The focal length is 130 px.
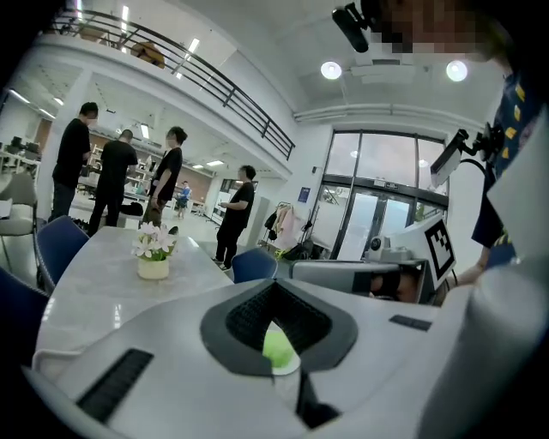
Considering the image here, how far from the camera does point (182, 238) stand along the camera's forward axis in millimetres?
840

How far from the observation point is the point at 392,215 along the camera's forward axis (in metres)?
2.616

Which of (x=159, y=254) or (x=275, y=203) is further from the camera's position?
(x=275, y=203)

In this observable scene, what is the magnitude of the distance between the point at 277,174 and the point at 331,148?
1.908 metres

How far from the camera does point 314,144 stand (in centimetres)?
365.2

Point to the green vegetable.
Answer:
(277,348)

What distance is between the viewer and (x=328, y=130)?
135.20 inches

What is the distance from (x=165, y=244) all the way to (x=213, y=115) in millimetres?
2676

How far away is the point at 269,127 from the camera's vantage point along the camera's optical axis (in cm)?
322.5

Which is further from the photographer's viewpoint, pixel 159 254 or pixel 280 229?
pixel 280 229

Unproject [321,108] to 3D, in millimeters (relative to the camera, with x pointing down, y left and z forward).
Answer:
(-3384, -1467, 3165)

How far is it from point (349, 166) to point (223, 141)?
3.434 meters

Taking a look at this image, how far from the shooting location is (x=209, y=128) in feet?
6.919

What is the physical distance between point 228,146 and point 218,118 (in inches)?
36.93

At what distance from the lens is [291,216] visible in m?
3.382

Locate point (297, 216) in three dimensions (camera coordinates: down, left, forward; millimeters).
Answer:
(-36, -633, 3442)

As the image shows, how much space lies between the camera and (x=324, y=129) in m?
3.514
